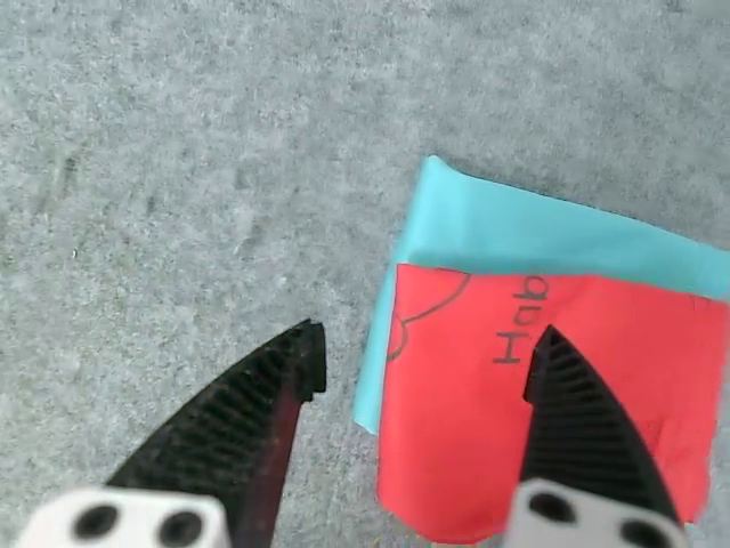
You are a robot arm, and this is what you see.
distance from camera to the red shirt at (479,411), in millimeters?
249mm
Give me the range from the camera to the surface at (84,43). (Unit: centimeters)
23.8cm
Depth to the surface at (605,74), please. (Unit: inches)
10.2in
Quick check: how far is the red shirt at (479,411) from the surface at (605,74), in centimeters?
17.8cm
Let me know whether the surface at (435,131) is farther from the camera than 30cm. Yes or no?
no
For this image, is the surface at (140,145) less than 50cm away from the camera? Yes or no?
yes
